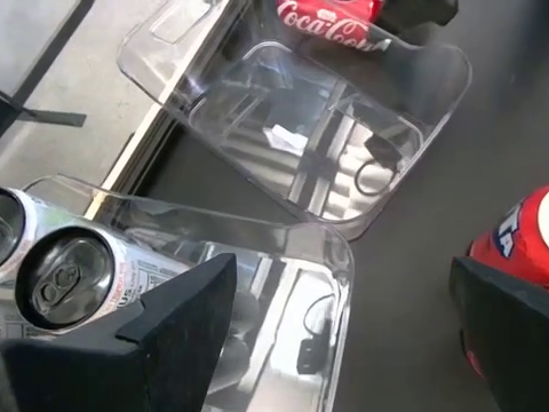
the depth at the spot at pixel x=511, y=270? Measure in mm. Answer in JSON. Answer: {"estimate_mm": 230}
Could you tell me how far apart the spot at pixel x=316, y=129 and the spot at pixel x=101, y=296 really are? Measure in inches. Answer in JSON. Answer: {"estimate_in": 10.3}
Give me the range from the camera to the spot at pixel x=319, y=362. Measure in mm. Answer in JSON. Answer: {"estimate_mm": 310}
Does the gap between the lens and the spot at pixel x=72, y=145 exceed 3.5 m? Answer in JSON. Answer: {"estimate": false}
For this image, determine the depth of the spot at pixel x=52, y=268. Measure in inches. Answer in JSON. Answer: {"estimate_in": 8.2}
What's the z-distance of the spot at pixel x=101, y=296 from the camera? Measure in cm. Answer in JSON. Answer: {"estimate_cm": 19.7}
